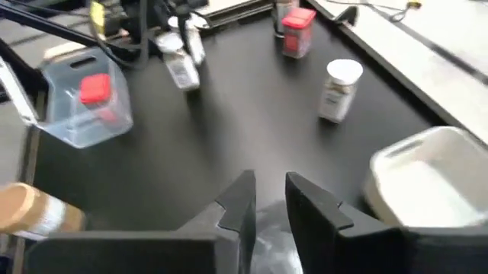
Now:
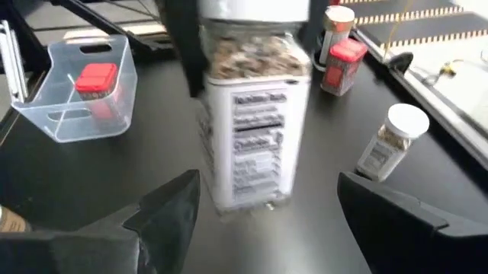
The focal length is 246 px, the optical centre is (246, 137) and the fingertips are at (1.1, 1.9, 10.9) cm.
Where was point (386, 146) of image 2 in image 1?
[335, 94]
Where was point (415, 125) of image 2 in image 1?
[351, 73]
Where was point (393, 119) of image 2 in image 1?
[332, 73]
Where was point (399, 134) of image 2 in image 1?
[341, 83]
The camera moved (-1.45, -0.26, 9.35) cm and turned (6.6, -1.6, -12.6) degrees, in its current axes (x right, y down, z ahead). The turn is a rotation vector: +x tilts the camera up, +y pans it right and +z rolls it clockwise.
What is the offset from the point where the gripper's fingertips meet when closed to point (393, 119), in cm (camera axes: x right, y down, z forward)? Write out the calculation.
In image 1: (332, 73)
Lens distortion: small
With the camera's turn undone = (332, 73) rotated by (-6.6, 1.6, 12.6) degrees = (347, 122)
Parallax in x = 347 − 393 = -46 px
Pixels from centre = 347 − 246 = 101 px
Depth = (focal length × move right − pixels from centre × move ahead) / parallax = (246 × (-1.45) − 101 × 9.35) / (-46) = (-356.7 − 944.35) / (-46) = -1301.05 / (-46) = 28.3 cm
Right of the camera ≈ 17.0 cm
Down from the camera ≈ -2.2 cm
Offset = (right, down, depth) − fingertips = (17.0, -2.2, 28.3) − (1.1, 1.9, 10.9) = (15.9, -4.1, 17.4) cm
If I closed now, would that point be between the fingertips? no
